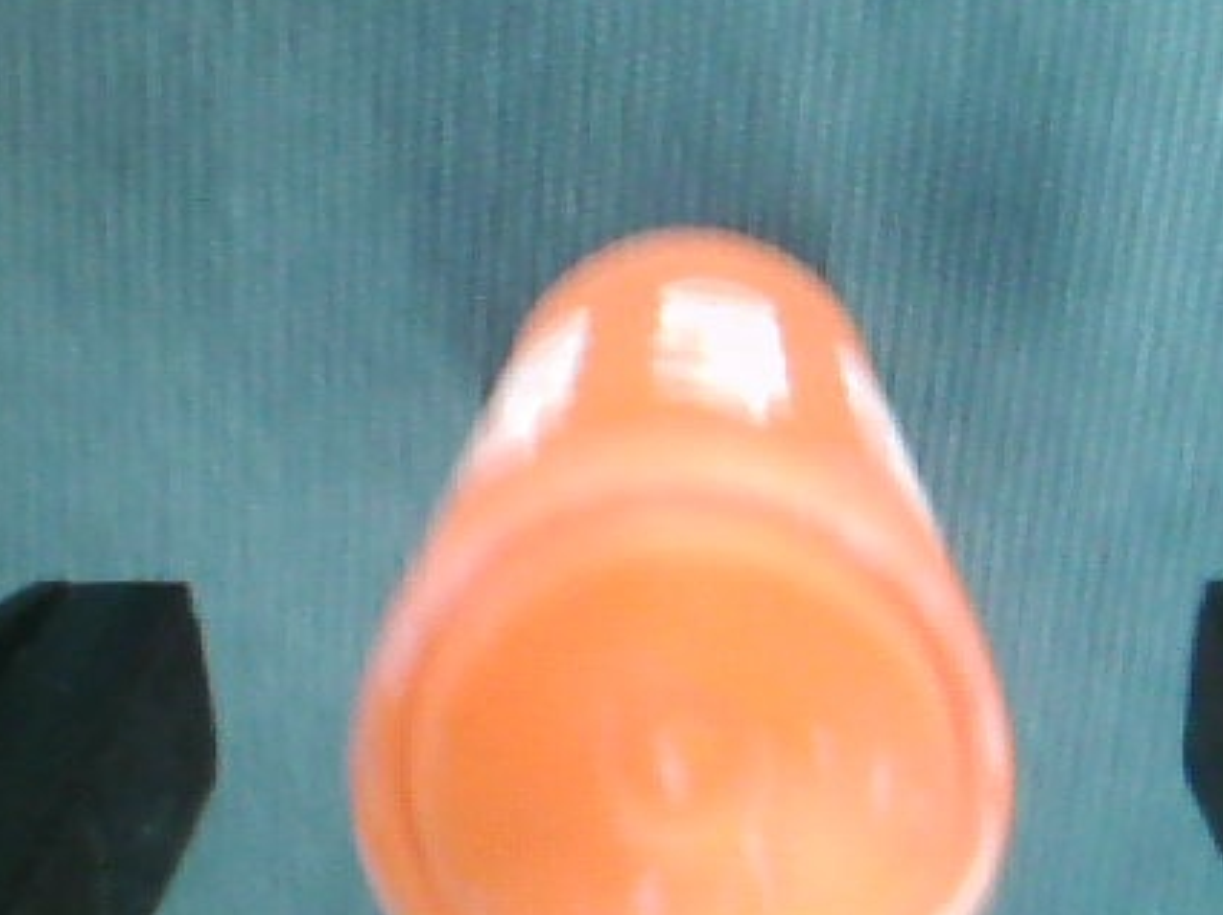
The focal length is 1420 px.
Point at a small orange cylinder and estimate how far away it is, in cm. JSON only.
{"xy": [689, 772], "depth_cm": 9.4}
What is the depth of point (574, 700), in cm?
9.6
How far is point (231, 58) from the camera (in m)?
0.168
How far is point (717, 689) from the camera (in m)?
0.095
